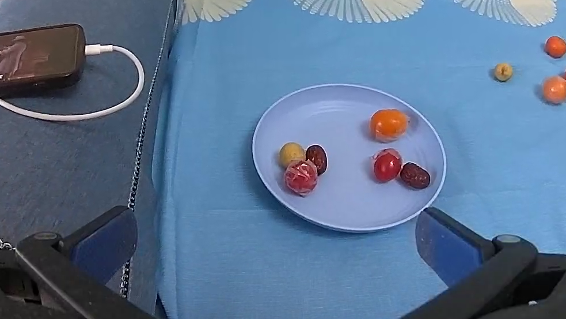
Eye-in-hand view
Operator: In a per-half count of items, which half's total, left or right, does the phone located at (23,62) add to?
(A) left
(B) right
Robot: A
Operator: If someone looks at a mirrored copy of this photo, which side, right or left, should they search for the phone?
(A) left
(B) right
Robot: B
